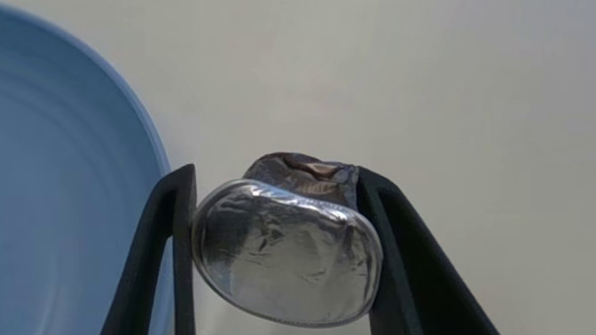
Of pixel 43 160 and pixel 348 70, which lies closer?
pixel 43 160

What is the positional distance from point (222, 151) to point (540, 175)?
113 millimetres

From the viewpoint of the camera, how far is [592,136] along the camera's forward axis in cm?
22.3

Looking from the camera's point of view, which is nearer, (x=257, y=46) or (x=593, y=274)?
(x=593, y=274)

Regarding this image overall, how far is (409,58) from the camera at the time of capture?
23.7 cm

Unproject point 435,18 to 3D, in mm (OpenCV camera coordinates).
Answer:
(56, -61, 250)

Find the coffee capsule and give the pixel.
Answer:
[287, 254]

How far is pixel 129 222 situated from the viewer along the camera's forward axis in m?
0.176

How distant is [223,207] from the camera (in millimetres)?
99

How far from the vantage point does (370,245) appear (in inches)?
3.77

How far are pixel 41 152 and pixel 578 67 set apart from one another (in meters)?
0.208

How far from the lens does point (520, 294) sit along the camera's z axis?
186 millimetres

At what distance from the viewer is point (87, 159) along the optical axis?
0.189 meters

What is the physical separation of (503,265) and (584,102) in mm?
81

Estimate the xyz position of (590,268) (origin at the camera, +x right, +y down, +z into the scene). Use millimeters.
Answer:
(94, 33, 193)

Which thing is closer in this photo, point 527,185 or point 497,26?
point 527,185

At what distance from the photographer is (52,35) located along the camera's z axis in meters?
0.196

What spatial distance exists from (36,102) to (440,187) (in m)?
0.146
